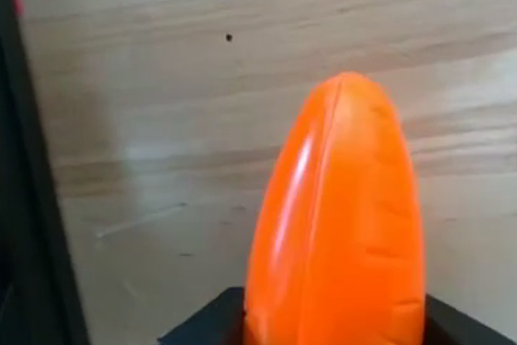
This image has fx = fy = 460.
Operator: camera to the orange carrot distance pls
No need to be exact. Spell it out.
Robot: Eight centimetres
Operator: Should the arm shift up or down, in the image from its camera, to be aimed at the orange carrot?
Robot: Up
